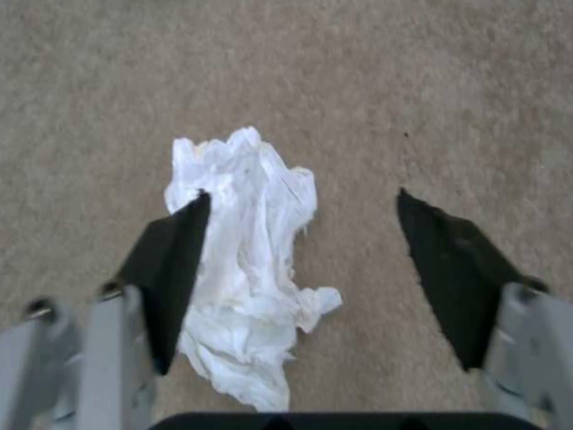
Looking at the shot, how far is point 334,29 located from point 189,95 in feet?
0.401

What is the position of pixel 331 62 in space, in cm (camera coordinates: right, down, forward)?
(3.5, -8.9, 23.8)

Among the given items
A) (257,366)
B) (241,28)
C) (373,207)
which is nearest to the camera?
(257,366)

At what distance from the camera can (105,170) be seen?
0.693 ft

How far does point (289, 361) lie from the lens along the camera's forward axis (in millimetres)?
177

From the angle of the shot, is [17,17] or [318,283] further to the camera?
[17,17]

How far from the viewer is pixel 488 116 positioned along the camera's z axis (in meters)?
0.224

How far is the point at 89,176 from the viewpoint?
0.210 m

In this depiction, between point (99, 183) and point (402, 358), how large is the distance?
0.698ft

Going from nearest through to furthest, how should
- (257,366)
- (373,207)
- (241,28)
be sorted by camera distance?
(257,366) < (373,207) < (241,28)

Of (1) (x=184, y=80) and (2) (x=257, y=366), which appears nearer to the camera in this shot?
(2) (x=257, y=366)

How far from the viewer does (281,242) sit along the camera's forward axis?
184 mm

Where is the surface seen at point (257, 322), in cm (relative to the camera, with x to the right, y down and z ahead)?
(-1.6, 4.4, 16.7)

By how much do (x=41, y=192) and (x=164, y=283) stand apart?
186 millimetres

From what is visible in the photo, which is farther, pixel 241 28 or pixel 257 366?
pixel 241 28

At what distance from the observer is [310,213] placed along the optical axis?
0.628 feet

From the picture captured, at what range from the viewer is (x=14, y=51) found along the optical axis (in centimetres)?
24.0

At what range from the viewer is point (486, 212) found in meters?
0.202

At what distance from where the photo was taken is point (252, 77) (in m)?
0.234

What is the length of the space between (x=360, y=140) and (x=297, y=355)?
11.8 cm

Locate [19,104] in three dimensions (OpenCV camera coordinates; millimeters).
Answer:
(-202, -63, 227)

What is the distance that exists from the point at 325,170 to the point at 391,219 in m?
0.050

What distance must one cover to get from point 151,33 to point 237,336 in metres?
0.199
